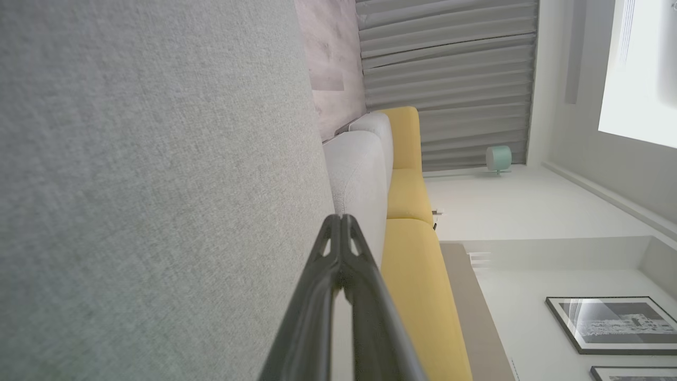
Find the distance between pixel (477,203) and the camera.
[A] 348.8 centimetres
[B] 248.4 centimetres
[B] 248.4 centimetres
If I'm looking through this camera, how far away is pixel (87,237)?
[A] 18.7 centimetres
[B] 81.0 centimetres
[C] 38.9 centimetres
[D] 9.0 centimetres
[D] 9.0 centimetres
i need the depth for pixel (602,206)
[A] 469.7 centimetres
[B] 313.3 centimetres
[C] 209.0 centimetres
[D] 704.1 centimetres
[C] 209.0 centimetres
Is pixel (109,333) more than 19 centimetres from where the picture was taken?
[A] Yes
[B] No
[B] No
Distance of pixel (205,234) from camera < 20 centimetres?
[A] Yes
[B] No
[A] Yes
